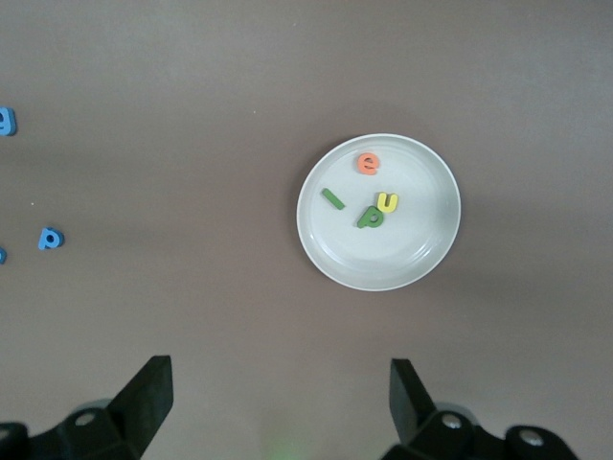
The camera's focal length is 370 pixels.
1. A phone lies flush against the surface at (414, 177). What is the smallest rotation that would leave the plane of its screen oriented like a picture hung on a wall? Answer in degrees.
81 degrees.
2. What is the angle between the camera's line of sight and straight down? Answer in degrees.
18 degrees.
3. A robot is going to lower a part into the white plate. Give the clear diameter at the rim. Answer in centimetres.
18.9 centimetres.
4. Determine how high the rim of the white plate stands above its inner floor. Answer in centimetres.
2.1 centimetres.
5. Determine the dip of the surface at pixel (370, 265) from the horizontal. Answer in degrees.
16 degrees.
